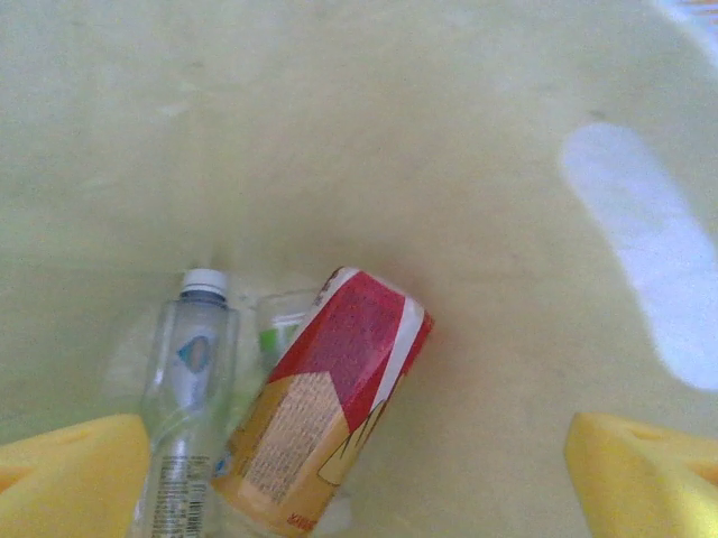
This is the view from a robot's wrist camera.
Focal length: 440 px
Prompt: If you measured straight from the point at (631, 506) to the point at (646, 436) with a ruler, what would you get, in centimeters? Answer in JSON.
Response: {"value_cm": 1.2}

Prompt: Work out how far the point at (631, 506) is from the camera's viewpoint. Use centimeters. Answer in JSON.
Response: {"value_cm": 7.3}

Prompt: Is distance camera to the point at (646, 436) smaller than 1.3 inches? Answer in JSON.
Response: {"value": false}

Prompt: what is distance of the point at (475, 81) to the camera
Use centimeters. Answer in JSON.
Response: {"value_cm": 14.0}

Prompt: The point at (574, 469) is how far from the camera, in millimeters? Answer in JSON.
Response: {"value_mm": 91}

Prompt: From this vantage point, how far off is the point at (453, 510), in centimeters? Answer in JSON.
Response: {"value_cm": 21.6}

